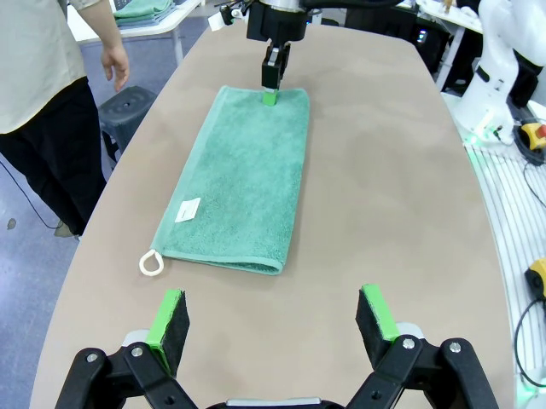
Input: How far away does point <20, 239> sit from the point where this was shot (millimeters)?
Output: roughly 1265 mm
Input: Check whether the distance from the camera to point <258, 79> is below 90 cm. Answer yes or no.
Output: yes
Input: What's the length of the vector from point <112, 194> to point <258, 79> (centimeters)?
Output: roughly 35.9 cm
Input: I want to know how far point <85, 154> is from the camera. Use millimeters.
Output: roughly 739 mm
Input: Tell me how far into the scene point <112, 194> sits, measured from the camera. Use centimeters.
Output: roughly 40.7 cm
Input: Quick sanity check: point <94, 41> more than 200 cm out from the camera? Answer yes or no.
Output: no
